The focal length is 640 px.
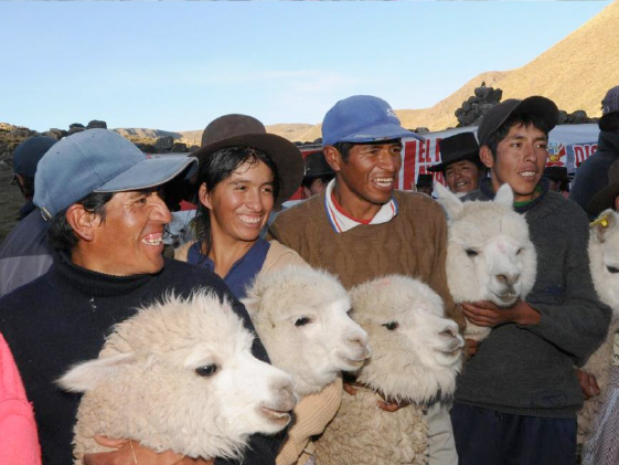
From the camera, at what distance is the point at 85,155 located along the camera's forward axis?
219 centimetres

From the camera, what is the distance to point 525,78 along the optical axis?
6348 cm

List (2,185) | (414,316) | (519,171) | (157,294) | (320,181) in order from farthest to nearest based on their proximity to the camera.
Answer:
(2,185), (320,181), (519,171), (414,316), (157,294)

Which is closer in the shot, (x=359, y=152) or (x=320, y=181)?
(x=359, y=152)

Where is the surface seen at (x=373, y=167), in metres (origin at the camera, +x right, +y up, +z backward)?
(0.30, 0.31, -3.05)

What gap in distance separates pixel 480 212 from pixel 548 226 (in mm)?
333

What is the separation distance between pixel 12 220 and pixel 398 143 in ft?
53.8

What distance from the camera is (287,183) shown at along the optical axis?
3206mm

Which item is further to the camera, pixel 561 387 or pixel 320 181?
pixel 320 181

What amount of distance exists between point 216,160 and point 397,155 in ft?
2.97

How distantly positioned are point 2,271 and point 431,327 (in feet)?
7.99

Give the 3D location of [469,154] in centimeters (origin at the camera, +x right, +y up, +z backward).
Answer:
(158, 78, -642)

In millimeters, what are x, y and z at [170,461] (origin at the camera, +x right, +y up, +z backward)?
(-422, -693, -1917)

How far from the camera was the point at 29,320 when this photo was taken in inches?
80.4

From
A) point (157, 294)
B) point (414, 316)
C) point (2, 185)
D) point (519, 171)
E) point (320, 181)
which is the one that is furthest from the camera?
point (2, 185)

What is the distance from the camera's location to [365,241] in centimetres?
305

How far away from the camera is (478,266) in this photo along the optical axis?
3216mm

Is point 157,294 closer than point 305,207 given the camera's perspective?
Yes

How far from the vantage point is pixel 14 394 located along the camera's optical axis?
5.70 feet

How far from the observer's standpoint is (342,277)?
309cm

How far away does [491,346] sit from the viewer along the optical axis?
3.15 metres

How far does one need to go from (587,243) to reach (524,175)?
0.46 metres

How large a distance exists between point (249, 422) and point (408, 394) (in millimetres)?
1117
